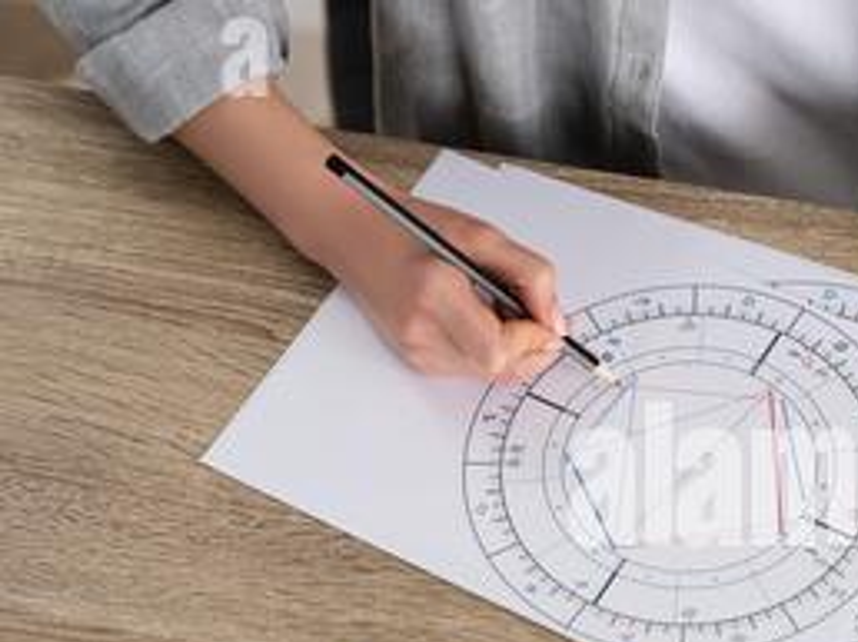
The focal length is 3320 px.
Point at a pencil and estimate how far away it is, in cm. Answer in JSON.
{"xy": [453, 257], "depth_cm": 152.8}
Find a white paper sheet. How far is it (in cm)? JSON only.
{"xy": [513, 450], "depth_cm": 151.2}
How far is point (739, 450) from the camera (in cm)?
151.0
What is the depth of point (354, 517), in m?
1.484
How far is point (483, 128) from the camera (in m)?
1.774
